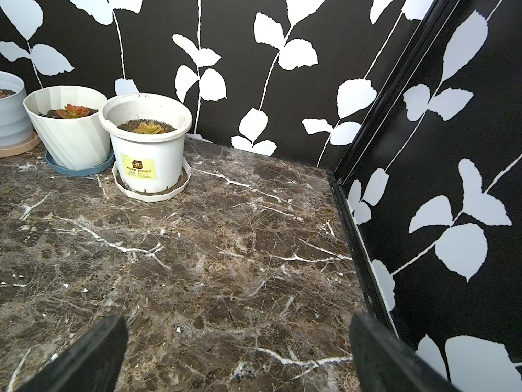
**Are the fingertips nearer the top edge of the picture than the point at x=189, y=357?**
Yes

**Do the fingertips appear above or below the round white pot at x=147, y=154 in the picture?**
Below

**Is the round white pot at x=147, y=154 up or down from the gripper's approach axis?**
Down

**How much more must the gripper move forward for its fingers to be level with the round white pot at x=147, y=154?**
34 centimetres

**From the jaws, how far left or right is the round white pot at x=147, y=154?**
Left: 16 centimetres

